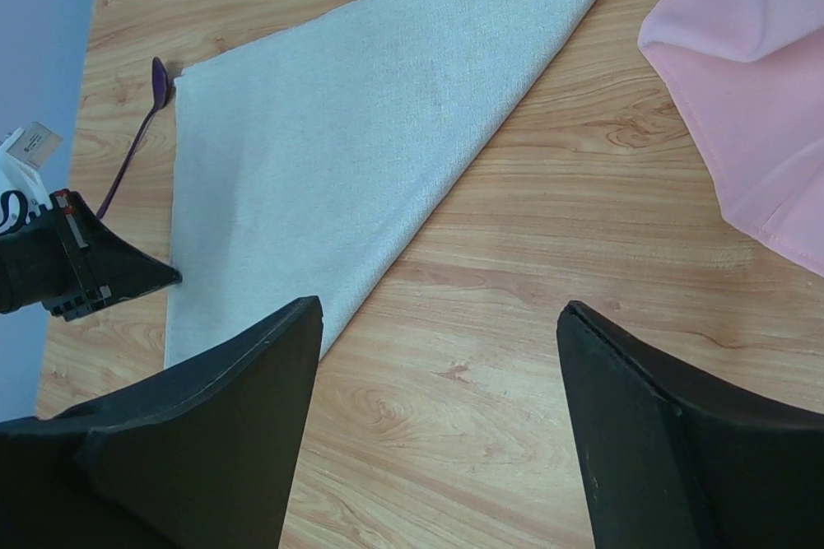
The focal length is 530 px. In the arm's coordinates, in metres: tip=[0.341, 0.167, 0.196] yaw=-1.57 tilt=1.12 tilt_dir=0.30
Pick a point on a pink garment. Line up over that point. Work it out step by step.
Pink garment: at (820, 56)
Spot straight below the gripper: (606, 323)
Error right in the picture ≈ 0.110 m
Error up in the picture ≈ 0.117 m
Picture right, in the arm's axes = (cos(yaw), sin(yaw)) = (cos(-1.57), sin(-1.57)) = (0.001, -1.000)
Picture up, in the arm's axes = (-sin(yaw), cos(yaw)) = (1.000, 0.001)
Move = error right × picture right + error up × picture up = 0.110 × (0.001, -1.000) + 0.117 × (1.000, 0.001) = (0.117, -0.110) m
Target = tip + move = (0.341, 0.167) + (0.117, -0.110) = (0.458, 0.057) m
Length of the move = √(0.117² + (-0.110)²) = 0.161 m
Lined up before moving (within 0.02 m)? 0.161 ≥ 0.02, so no
